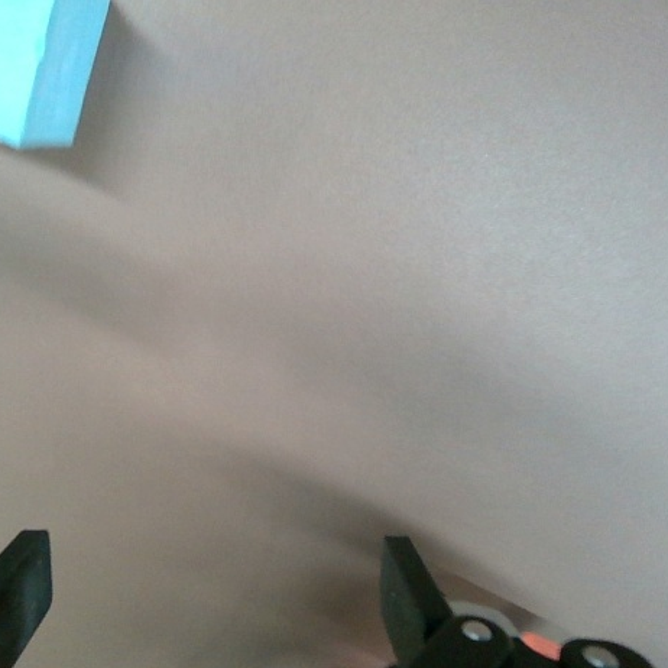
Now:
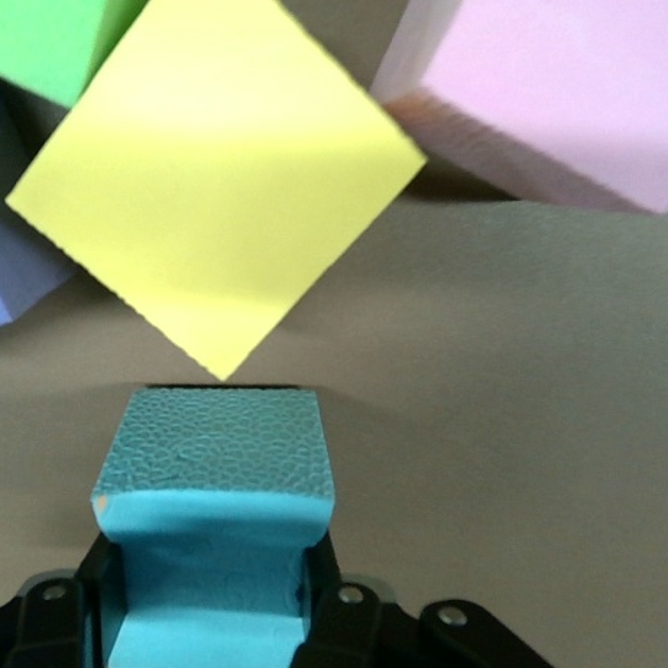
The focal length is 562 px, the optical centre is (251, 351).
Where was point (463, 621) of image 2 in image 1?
on the gripper
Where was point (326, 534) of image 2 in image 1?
on the gripper
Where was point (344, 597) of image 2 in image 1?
on the gripper
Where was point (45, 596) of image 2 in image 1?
on the gripper
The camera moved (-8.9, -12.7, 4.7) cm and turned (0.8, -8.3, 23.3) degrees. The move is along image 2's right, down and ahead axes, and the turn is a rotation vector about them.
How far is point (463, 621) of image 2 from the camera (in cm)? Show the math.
Same point in image 1: it moves with the camera, so can't triangulate
Estimated depth ≈ 10.4 cm
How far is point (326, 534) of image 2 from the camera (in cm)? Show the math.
Same point in image 1: it moves with the camera, so can't triangulate
Estimated depth ≈ 14.5 cm
